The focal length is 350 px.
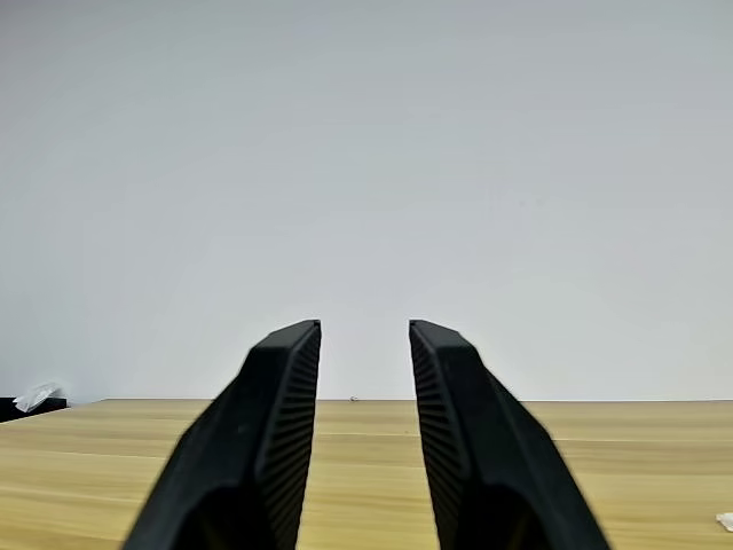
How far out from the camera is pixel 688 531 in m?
0.266

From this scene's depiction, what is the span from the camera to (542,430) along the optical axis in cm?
6.1

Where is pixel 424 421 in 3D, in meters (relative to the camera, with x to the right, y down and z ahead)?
(0.013, 0.029, 0.079)

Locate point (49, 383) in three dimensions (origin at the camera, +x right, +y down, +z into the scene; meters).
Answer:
(-0.760, 0.211, 0.829)

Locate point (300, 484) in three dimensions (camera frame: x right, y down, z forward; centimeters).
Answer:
(-1.4, 3.9, 7.2)

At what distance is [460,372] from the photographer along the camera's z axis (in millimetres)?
66

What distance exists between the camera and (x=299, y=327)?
0.088 meters

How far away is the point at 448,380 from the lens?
0.065m

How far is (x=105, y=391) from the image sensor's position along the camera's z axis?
0.805 metres

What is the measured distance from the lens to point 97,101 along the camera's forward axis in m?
0.788

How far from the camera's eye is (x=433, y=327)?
0.089 meters

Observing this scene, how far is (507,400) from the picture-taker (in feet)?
0.207
